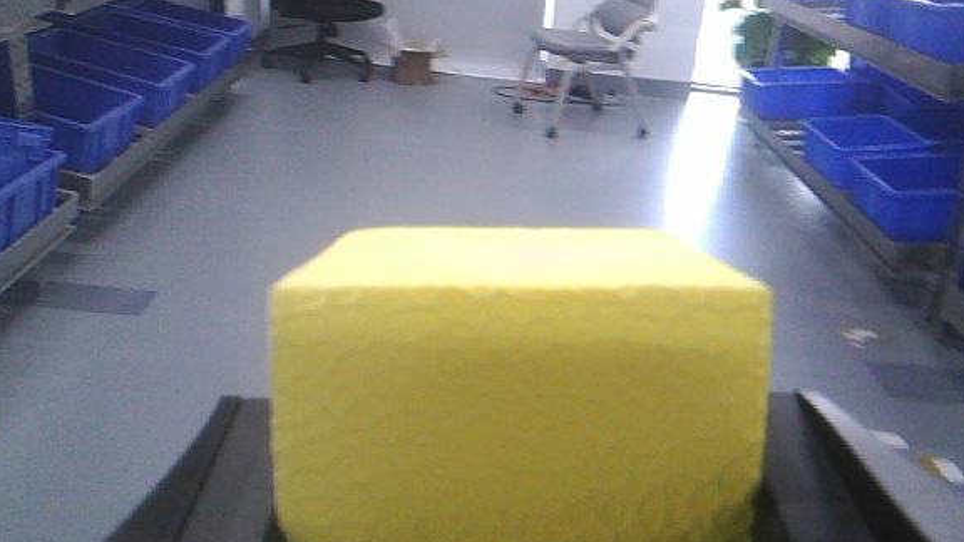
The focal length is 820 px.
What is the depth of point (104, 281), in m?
2.25
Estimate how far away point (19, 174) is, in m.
1.91
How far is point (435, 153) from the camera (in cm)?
363.8
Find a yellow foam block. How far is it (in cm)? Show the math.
Pixel: (519, 387)
Opposite edges: (273, 440), (764, 440)
Size in the image = 764 - 273 = 491 px
Actual size: about 5.1 cm
Depth = focal length * actual size / size in the image = 820 * 5.1 / 491 = 8.5 cm
